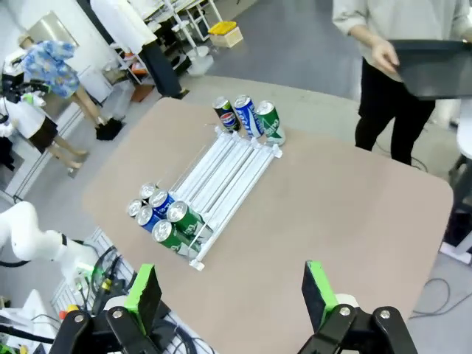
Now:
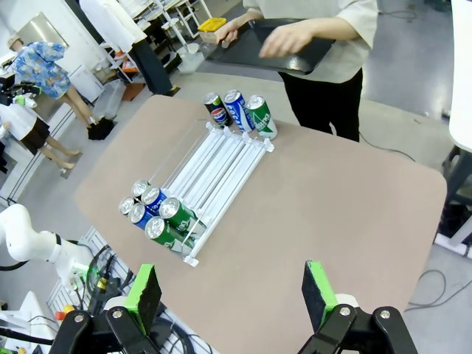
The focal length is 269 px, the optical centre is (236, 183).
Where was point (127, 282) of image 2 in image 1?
[131, 284]
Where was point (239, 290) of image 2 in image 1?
[244, 295]
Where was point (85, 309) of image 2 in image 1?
[89, 309]
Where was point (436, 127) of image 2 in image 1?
[443, 135]
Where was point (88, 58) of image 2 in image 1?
[97, 58]
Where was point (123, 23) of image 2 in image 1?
[134, 24]
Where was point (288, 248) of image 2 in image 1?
[294, 254]
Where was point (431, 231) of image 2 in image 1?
[437, 241]
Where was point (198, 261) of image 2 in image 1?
[204, 265]
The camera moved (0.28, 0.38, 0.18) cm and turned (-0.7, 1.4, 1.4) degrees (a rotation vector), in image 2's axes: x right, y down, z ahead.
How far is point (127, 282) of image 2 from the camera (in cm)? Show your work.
Match in image 1: (131, 284)
Lens distortion: too large to triangulate
Depth ≈ 83.5 cm
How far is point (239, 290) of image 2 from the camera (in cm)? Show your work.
Match in image 1: (244, 295)
Lens distortion: too large to triangulate
Depth ≈ 56.1 cm
